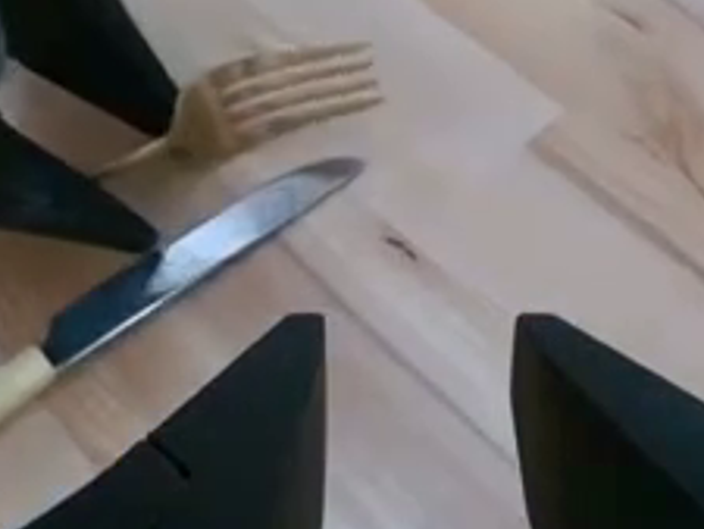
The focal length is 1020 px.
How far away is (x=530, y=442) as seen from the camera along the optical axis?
0.099 m

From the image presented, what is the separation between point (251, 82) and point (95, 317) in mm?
85

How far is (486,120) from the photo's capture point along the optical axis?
1.029 feet

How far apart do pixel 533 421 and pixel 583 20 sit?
264 millimetres

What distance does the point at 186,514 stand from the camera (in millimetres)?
65

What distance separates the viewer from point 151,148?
0.306 m

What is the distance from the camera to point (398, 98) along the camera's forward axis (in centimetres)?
31.8

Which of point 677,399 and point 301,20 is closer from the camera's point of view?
point 677,399

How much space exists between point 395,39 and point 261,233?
0.279 feet

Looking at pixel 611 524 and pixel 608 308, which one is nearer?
pixel 611 524

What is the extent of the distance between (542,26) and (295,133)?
9.2 centimetres

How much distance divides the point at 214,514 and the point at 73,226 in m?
0.220

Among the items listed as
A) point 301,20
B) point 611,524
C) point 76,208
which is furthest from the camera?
point 301,20

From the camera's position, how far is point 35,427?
0.262 m

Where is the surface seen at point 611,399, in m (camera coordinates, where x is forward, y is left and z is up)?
(0.084, -0.021, -0.011)

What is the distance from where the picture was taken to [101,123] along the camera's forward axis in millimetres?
311

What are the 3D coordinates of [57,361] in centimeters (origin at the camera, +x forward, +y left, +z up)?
(27.1, 7.8, -2.5)

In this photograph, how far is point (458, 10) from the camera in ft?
1.104

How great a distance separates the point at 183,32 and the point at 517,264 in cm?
13.4

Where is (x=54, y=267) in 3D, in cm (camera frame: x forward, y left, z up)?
(28.5, 8.3, -0.1)

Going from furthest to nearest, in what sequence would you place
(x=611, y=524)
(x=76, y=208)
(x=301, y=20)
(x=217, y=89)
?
1. (x=301, y=20)
2. (x=217, y=89)
3. (x=76, y=208)
4. (x=611, y=524)

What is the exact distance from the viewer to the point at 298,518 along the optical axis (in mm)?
83
